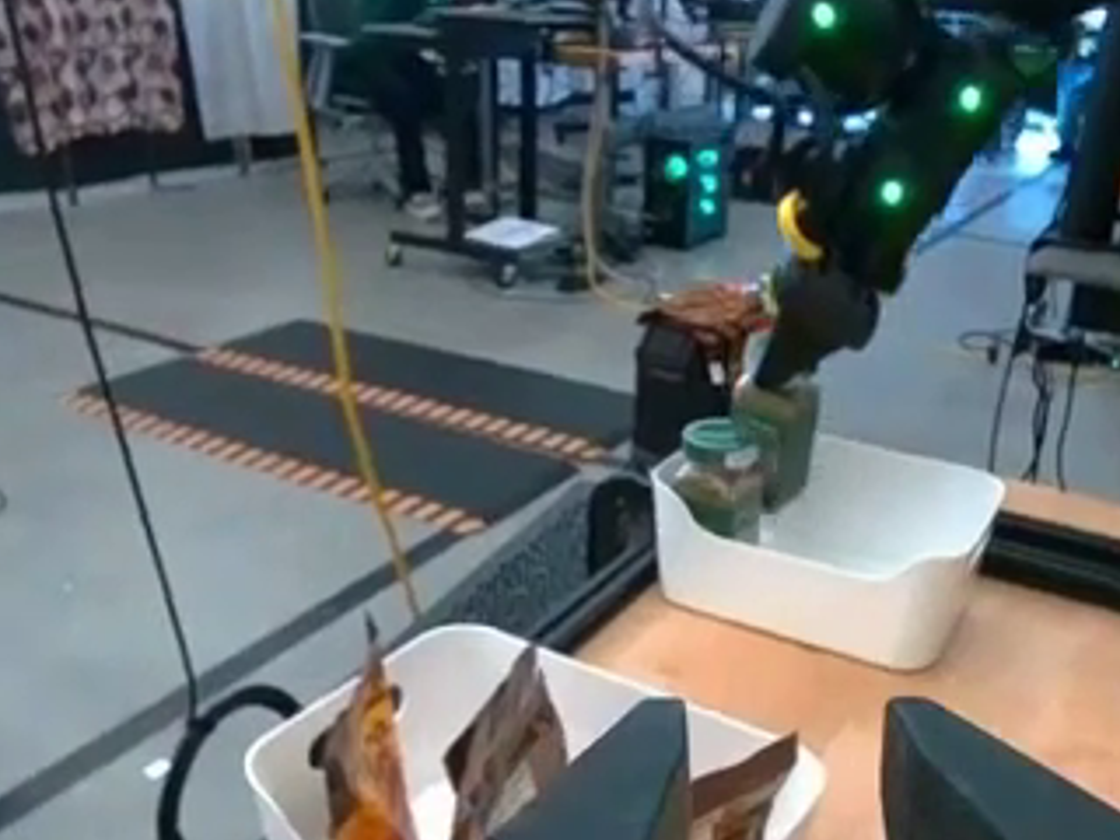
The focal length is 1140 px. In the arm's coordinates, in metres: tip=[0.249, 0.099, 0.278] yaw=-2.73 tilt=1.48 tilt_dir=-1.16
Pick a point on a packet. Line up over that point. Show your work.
Packet: at (505, 754)
Going straight down, the gripper lands: below the image
Offset right in the image ≈ -0.060 m
Offset up in the image ≈ 0.230 m
Image right, in the arm's axes = (cos(yaw), sin(yaw)) = (cos(-2.73), sin(-2.73)) = (-0.916, -0.400)
Image up, in the arm's axes = (-sin(yaw), cos(yaw)) = (0.400, -0.916)
Move = offset right × image right + offset up × image up = -0.060 × (-0.916, -0.400) + 0.230 × (0.400, -0.916) = (0.147, -0.187) m
Target = tip + move = (0.249, 0.099) + (0.147, -0.187) = (0.396, -0.088) m
Distance to move = √(0.147² + (-0.187)²) = 0.238 m
Lined up before moving (within 0.02 m)? 0.238 ≥ 0.02, so no
